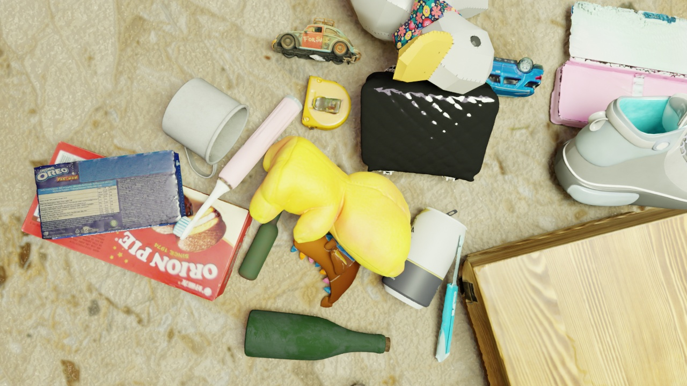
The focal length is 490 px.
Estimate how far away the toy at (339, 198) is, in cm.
56.4
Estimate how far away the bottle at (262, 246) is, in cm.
61.2
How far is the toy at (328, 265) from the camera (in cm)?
61.2
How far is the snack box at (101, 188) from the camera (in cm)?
54.5
